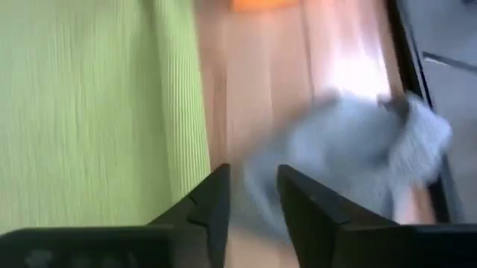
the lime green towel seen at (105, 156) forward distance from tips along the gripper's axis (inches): 2
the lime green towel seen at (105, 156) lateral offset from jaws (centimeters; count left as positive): 10
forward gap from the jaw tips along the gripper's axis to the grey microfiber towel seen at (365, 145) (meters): 0.08
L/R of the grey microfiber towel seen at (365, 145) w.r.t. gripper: right
